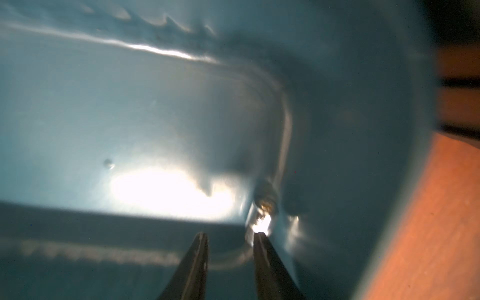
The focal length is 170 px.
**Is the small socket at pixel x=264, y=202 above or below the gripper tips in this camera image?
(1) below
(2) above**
2

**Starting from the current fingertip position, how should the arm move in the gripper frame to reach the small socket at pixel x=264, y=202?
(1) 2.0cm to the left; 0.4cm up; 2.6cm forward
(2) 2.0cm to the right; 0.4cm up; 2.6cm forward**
2

